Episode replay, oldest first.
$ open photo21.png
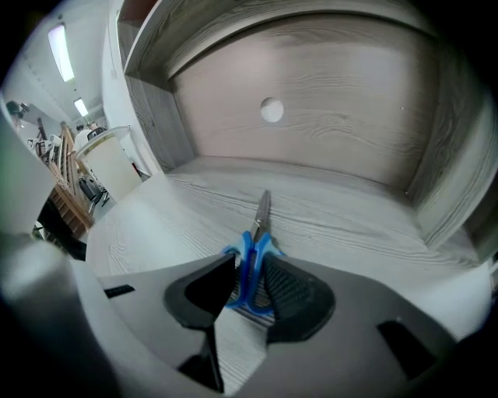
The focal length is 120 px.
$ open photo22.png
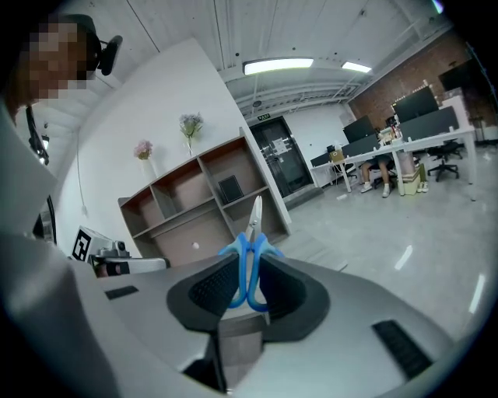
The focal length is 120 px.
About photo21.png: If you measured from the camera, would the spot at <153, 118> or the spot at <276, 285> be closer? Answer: Looks like the spot at <276, 285>.
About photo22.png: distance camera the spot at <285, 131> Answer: 2.723 metres or so.
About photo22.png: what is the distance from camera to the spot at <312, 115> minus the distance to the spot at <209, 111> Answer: Around 2.004 metres, I think.
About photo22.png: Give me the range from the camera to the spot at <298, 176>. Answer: Roughly 2.844 metres.
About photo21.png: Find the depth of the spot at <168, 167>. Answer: That's 0.322 metres.
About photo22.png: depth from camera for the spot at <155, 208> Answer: About 0.581 metres from the camera.
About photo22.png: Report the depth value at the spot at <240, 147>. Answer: Its depth is about 0.566 metres.
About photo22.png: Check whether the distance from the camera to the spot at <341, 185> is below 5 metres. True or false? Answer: True
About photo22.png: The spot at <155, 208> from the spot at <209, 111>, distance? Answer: Around 0.652 metres.
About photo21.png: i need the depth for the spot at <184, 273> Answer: Close to 0.060 metres.
